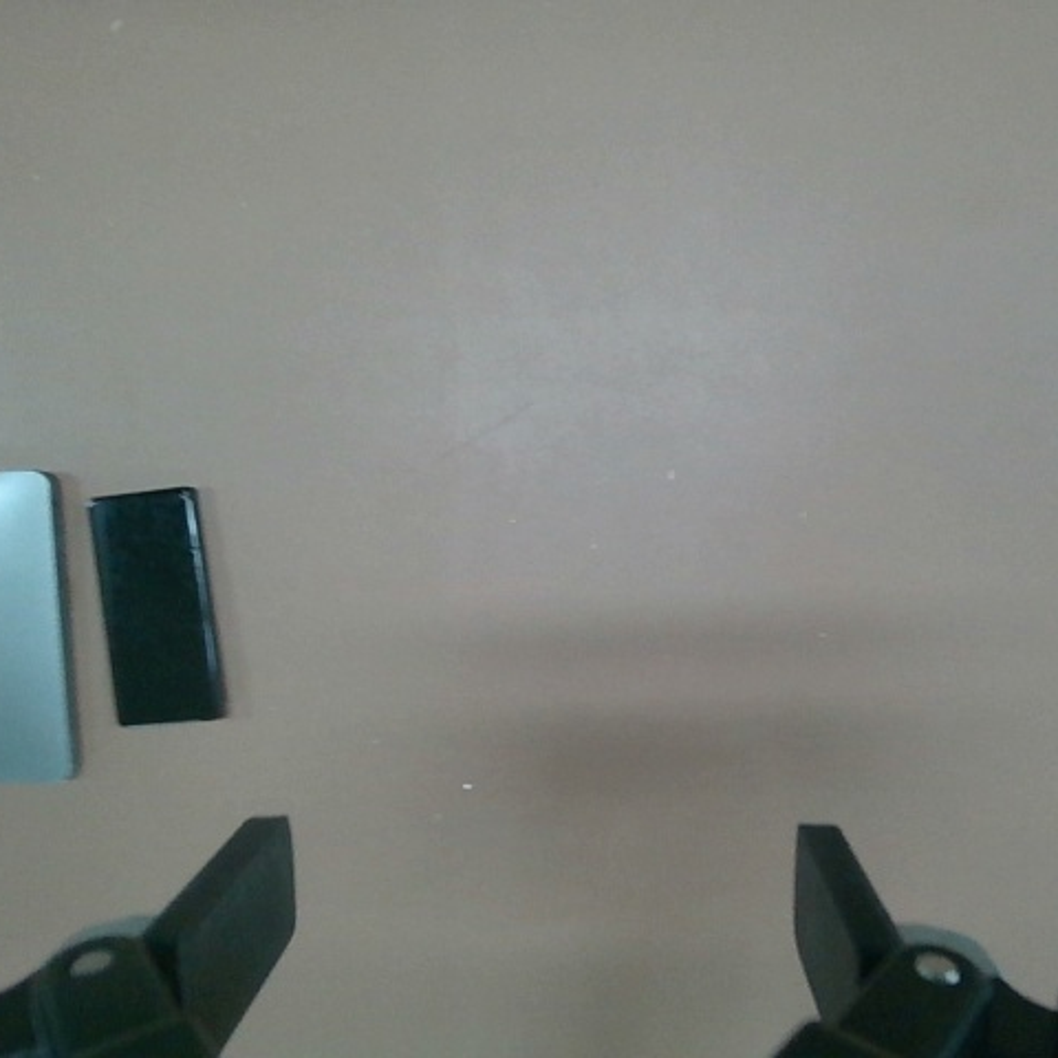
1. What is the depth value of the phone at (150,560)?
approx. 56.8 cm
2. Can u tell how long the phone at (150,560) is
approx. 15.6 cm
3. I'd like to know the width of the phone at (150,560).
approx. 7.3 cm
